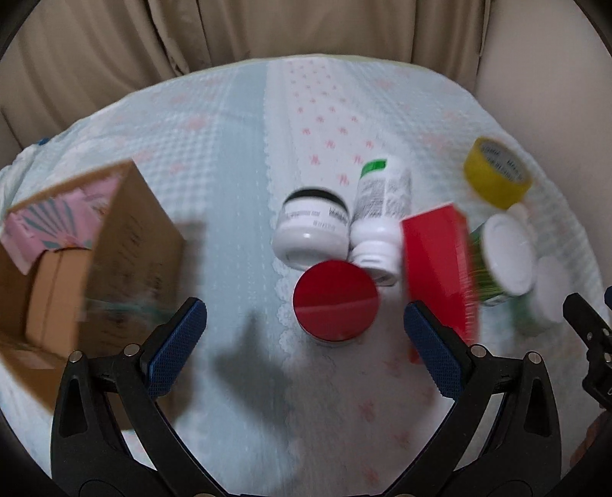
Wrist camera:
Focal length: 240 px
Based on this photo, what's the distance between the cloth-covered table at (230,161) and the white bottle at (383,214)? I'd say 196 millimeters.
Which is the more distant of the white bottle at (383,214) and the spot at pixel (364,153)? The spot at pixel (364,153), it's more distant.
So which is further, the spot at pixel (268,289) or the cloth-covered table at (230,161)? The cloth-covered table at (230,161), by depth.
